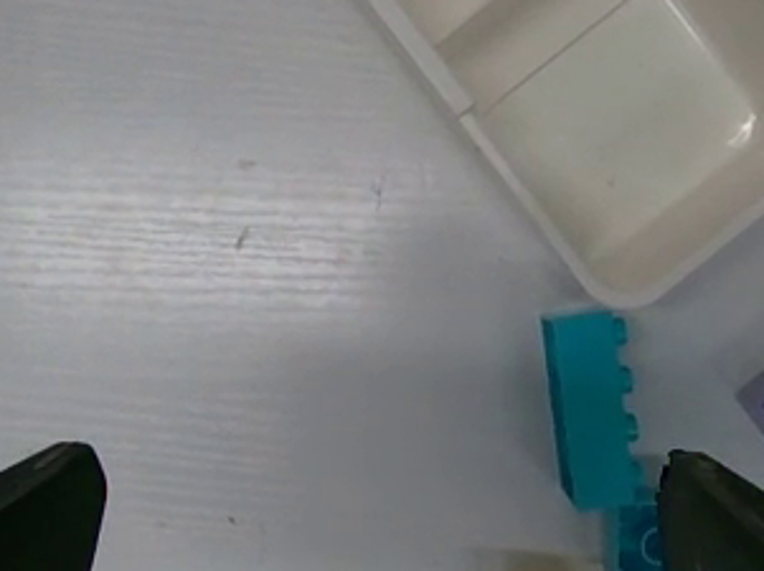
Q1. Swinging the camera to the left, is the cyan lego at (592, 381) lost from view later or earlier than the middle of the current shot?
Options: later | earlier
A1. earlier

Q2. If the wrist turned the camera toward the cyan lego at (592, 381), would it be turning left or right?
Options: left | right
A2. right

